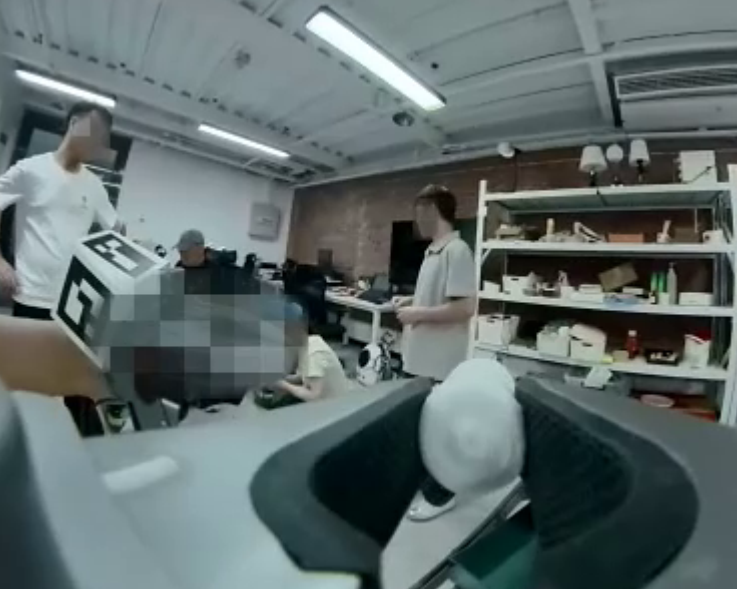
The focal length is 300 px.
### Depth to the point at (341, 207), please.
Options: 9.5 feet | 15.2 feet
15.2 feet

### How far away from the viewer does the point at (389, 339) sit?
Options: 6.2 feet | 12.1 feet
12.1 feet

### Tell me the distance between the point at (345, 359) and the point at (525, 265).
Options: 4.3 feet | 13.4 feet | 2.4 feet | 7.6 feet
7.6 feet

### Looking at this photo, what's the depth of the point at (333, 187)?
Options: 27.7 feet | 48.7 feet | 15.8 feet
15.8 feet

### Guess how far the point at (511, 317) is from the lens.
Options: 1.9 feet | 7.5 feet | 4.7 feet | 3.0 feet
7.5 feet

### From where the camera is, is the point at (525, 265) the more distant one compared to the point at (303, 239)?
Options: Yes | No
No

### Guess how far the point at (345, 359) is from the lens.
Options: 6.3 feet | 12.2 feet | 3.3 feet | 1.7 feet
12.2 feet

